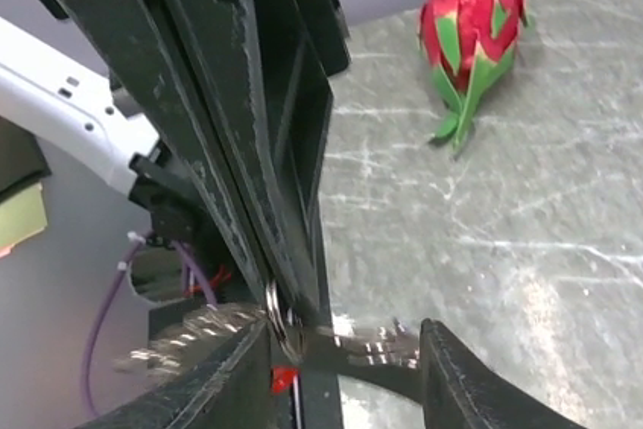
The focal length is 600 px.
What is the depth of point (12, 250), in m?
0.62
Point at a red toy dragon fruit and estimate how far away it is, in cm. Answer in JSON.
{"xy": [471, 19], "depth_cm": 52.5}
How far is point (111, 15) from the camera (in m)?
0.13
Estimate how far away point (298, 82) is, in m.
0.17
